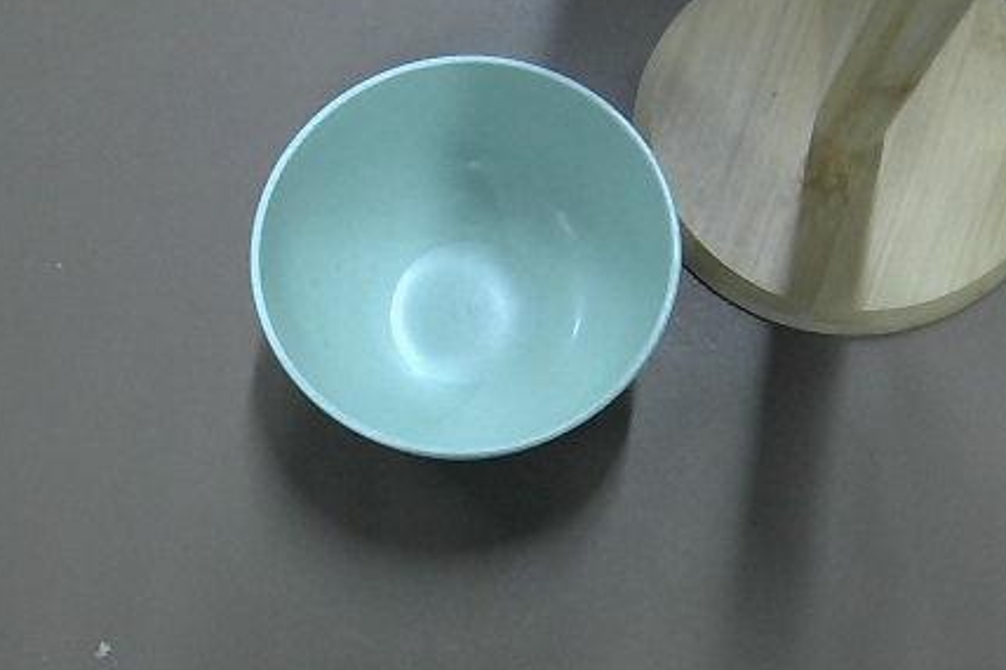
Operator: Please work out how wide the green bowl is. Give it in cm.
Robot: Around 13.2 cm.
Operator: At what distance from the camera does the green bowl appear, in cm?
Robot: Around 38.7 cm.
